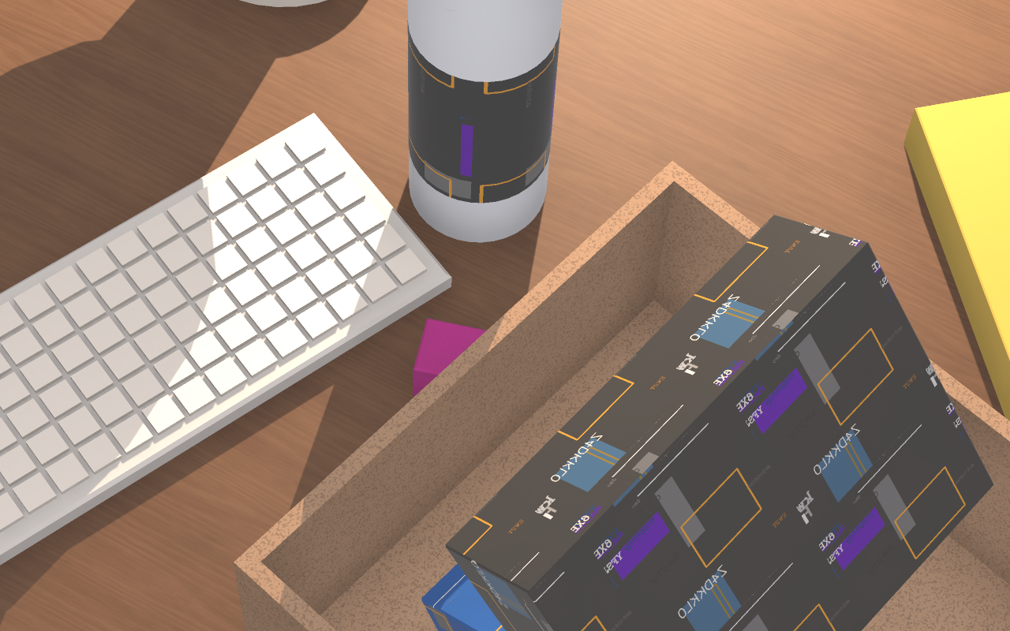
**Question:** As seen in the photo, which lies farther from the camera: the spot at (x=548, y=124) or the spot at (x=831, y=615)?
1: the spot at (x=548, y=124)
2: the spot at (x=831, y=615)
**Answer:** 1

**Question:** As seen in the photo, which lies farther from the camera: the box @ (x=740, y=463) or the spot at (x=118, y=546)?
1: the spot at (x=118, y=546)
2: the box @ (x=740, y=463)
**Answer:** 1

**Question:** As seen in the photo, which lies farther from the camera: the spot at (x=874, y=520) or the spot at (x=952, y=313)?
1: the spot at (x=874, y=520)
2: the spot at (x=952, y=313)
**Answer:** 2

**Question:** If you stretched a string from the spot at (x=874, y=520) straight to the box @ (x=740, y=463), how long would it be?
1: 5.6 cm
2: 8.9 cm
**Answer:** 2

